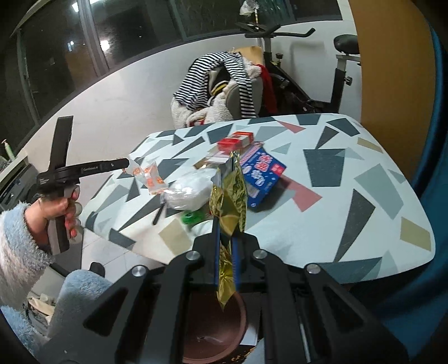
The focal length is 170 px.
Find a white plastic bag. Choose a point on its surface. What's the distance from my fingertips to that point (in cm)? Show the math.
Where the fingertips would meet: at (225, 227), depth ≈ 12.9 cm
White plastic bag: at (190, 192), depth ≈ 28.4 cm
Forward = object depth - fingertip depth = 28.4 - 12.9 = 15.5 cm
Right of the fingertips ≈ -5.7 cm
Down from the fingertips ≈ -1.5 cm
Distance = sqrt(forward^2 + right^2 + down^2) = sqrt(15.5^2 + (-5.7)^2 + (-1.5)^2) = 16.6 cm
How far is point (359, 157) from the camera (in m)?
0.32
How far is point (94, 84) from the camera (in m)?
0.82
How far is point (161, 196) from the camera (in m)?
0.42
